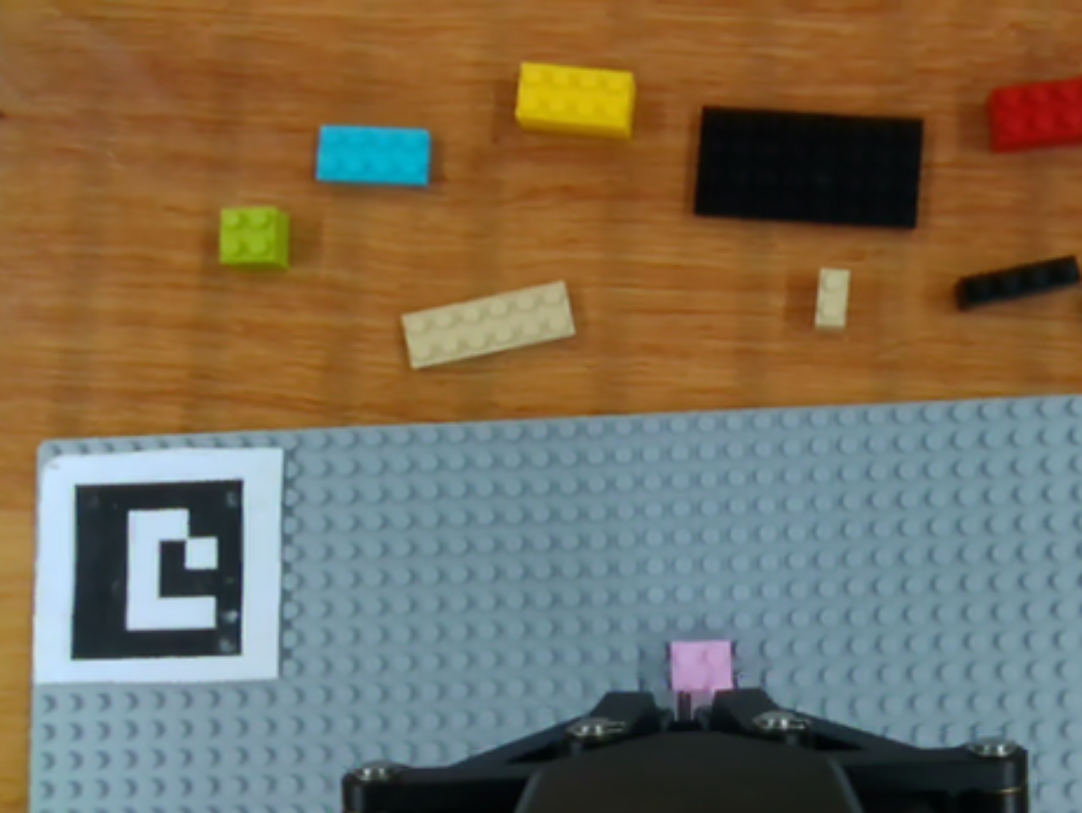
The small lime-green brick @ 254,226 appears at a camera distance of 31 cm.
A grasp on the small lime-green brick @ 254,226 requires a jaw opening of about 2 cm.
